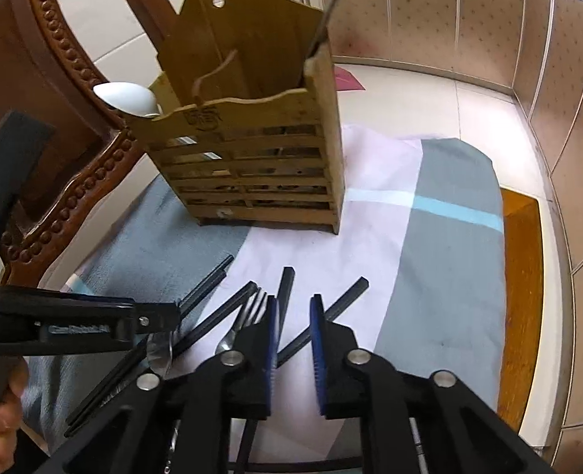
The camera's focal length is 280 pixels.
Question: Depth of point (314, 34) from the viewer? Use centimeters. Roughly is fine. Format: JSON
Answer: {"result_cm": 15}

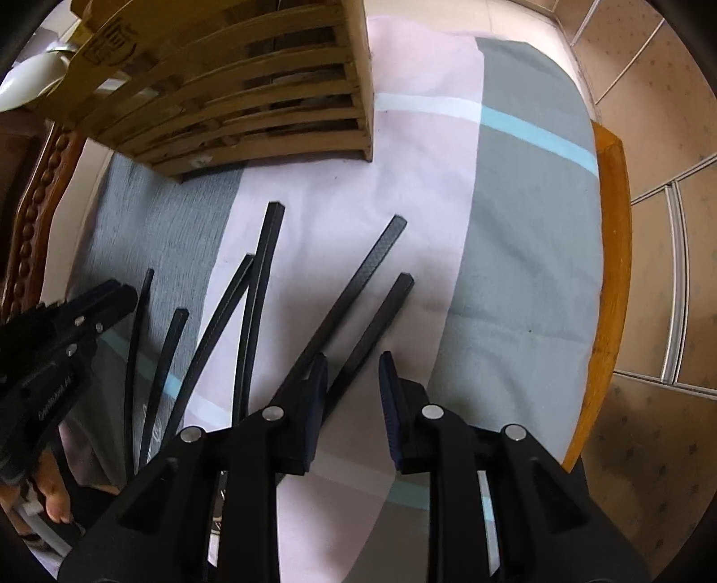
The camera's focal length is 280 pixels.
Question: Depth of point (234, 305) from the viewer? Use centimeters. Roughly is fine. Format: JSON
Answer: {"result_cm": 14}

